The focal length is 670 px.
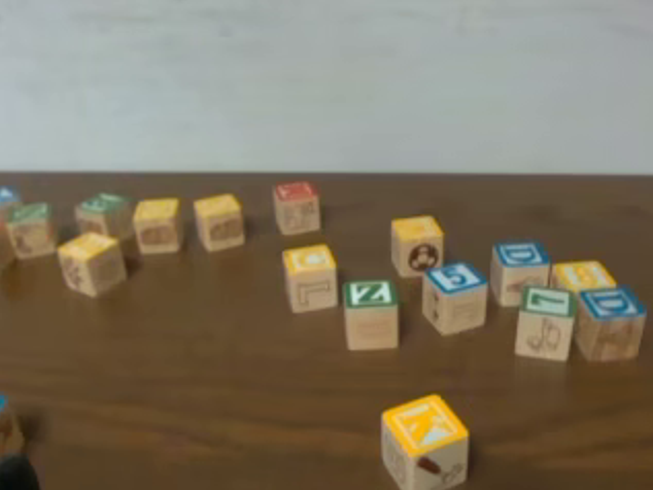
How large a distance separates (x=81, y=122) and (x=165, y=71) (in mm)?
100

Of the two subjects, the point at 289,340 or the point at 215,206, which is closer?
the point at 289,340

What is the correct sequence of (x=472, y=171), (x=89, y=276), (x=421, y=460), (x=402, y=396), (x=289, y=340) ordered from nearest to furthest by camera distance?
1. (x=421, y=460)
2. (x=402, y=396)
3. (x=289, y=340)
4. (x=89, y=276)
5. (x=472, y=171)

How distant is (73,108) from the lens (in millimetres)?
634

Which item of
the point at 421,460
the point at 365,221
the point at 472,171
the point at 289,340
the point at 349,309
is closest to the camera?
the point at 421,460

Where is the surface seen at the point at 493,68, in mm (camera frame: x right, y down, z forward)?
(143, -150, 568)

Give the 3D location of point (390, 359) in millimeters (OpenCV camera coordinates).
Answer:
(38, 67, 385)

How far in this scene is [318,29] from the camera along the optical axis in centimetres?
57.3

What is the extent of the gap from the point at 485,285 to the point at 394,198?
0.199 metres

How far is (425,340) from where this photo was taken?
39.7cm

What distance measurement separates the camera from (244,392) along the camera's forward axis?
368 mm

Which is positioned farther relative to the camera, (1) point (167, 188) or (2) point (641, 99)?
(1) point (167, 188)

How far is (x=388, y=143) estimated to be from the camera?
2.005 ft

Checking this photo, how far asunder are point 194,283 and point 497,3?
0.329 metres

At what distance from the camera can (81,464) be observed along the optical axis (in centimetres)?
33.0

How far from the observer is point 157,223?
0.497m

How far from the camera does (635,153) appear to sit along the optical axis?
0.585 metres

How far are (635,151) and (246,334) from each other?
39.3 cm

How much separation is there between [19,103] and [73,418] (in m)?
0.387

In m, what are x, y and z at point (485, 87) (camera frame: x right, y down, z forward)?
(0.138, -0.136, 0.576)

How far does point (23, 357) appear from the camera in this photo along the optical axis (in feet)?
1.344

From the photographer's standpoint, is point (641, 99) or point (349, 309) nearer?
point (349, 309)

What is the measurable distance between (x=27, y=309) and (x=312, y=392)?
8.45 inches
